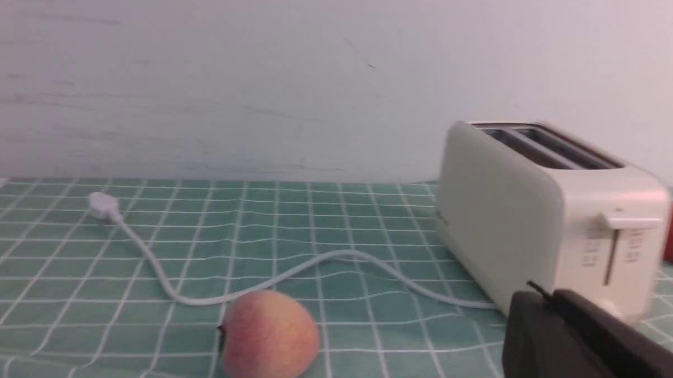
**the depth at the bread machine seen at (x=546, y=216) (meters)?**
0.416

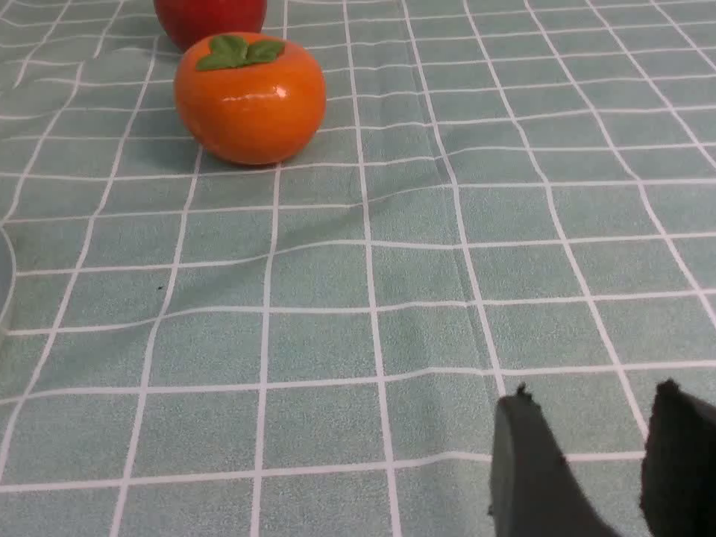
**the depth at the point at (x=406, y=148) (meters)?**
0.402

